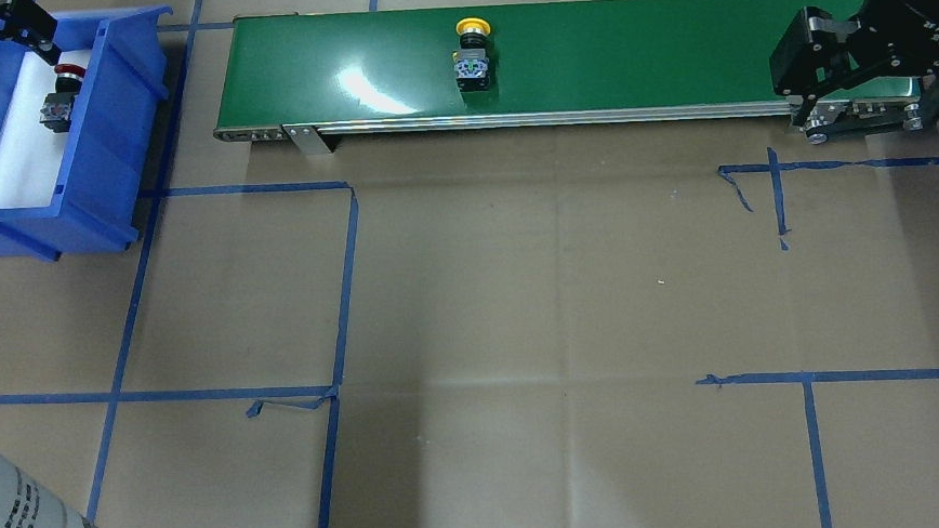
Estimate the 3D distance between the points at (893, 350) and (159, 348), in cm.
78.5
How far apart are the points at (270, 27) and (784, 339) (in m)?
0.690
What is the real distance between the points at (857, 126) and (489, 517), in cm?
57.3
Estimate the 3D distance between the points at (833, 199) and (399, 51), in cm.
53.1
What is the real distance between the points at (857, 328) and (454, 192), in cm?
46.6
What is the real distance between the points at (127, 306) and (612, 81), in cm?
60.3
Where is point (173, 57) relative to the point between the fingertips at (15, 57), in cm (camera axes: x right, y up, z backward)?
10.5, 2.4, -14.1
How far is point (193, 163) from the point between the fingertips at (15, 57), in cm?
21.1
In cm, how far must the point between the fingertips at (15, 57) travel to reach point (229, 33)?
24.0
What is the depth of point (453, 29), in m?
0.897
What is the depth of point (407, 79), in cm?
87.1
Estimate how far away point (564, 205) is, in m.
0.866
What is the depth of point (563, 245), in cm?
84.9
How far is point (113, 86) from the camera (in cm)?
84.4
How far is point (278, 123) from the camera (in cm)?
86.0
